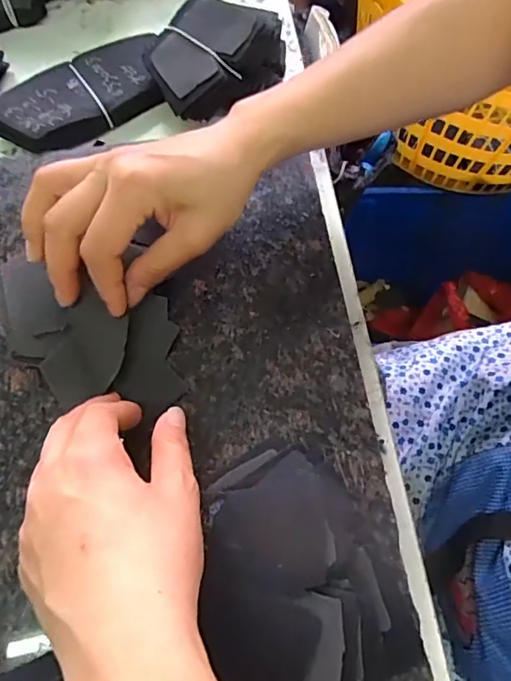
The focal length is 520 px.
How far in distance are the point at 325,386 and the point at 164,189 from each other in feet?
0.510

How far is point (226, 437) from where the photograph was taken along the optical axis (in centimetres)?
32.4

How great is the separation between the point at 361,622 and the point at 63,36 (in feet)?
1.718

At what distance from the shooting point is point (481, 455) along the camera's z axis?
41.2 centimetres

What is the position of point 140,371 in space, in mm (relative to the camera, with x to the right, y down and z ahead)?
(-73, 19, 333)

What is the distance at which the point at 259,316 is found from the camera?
0.349 metres

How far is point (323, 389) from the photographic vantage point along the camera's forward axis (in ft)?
1.089

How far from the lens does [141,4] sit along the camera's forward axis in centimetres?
48.1

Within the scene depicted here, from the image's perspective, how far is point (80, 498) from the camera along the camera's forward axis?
22.1cm

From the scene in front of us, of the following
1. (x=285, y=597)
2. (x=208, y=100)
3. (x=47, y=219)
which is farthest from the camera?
(x=208, y=100)

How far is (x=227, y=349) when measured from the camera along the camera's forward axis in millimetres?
342

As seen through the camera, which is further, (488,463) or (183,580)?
(488,463)

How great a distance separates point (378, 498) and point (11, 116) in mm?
388

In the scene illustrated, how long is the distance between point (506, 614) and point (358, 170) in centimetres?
35.1

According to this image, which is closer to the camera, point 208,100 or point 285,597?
point 285,597

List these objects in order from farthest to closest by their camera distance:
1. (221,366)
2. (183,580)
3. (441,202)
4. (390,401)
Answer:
1. (441,202)
2. (390,401)
3. (221,366)
4. (183,580)

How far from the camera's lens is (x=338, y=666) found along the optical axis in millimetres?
241

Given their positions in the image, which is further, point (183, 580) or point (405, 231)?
point (405, 231)

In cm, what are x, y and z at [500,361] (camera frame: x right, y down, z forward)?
(20.3, 1.7, 42.2)

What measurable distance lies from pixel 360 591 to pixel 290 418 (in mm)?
105

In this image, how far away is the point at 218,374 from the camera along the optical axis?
13.26 inches

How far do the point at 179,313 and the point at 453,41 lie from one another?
24.4 cm

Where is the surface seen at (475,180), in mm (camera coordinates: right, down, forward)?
(314, -228, 709)
